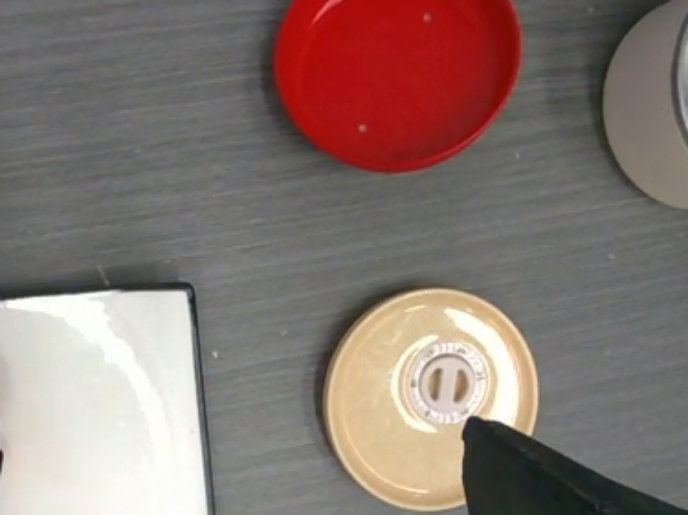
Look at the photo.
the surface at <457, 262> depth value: 0.432 m
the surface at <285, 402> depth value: 0.402 m
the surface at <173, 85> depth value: 0.389 m
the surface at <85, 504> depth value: 0.359 m
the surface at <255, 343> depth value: 0.398 m
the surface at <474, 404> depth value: 0.422 m
